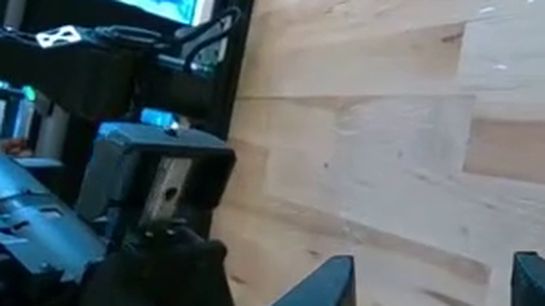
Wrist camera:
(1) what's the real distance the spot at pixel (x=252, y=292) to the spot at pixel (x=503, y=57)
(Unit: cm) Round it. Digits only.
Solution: 32
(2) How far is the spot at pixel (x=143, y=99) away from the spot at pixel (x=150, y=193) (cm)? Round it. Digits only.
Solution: 40
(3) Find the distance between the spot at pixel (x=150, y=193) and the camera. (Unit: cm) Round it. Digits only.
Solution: 23
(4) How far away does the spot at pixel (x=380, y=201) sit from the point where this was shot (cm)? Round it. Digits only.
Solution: 38
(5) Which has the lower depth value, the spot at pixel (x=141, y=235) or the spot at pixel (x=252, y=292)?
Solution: spot at pixel (x=141, y=235)
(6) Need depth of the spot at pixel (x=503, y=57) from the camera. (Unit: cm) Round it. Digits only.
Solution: 30
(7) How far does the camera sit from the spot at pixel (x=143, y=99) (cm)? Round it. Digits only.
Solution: 61
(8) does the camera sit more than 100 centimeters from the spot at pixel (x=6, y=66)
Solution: No.
